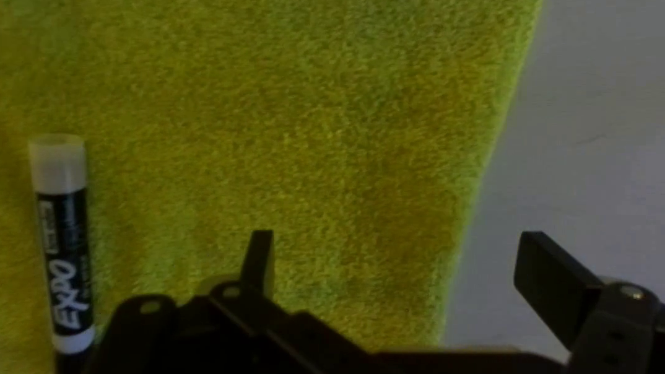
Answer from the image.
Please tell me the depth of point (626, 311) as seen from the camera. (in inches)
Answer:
4.3in.
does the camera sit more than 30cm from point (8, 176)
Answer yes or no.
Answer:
No.
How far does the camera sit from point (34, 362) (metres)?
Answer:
0.205m.
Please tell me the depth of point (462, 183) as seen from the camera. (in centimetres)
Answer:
16.5cm.
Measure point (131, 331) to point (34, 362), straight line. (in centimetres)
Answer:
15.3cm.
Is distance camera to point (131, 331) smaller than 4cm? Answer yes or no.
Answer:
No.
